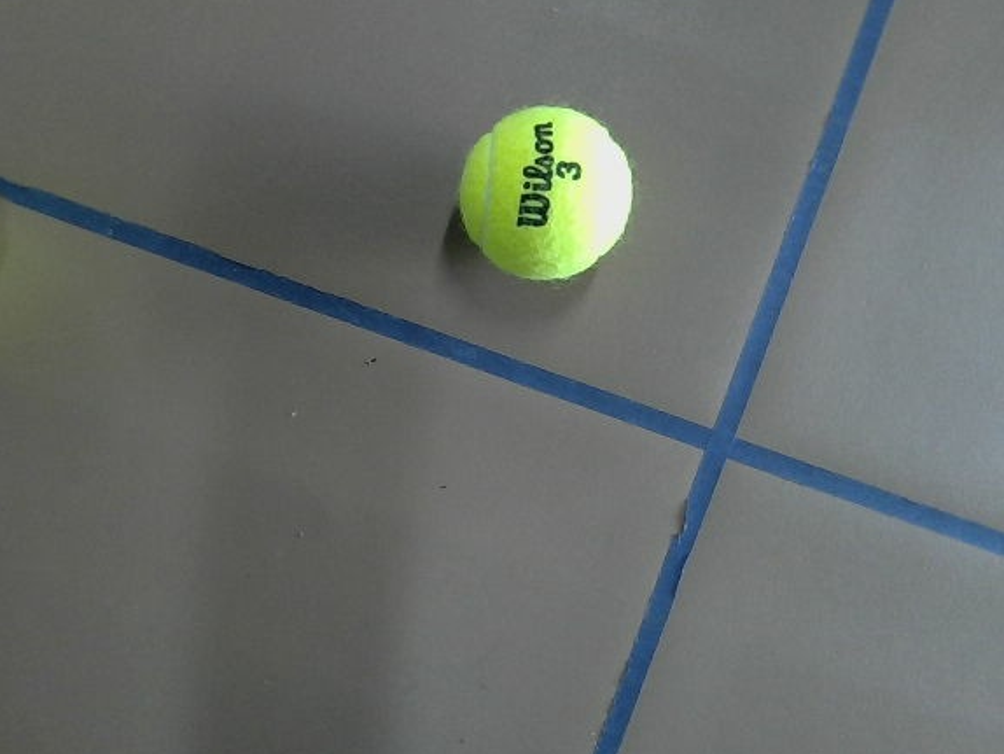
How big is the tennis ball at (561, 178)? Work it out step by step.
True span ≈ 6.4 cm
Opposite edges: (482, 249), (609, 136)
Apparent span = √((609 - 482)² + (249 - 136)²) = 170 px
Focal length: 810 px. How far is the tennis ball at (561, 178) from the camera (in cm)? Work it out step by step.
Distance from the camera = focal length · true span / apparent span = 810 · 6.4 / 170 = 30.5 cm
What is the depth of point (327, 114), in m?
0.360
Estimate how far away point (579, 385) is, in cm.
36.0
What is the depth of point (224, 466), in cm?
36.2
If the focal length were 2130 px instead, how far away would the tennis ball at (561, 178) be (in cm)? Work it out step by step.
Distance from the camera = focal length · true span / apparent span = 2130 · 6.4 / 170 = 80.2 cm
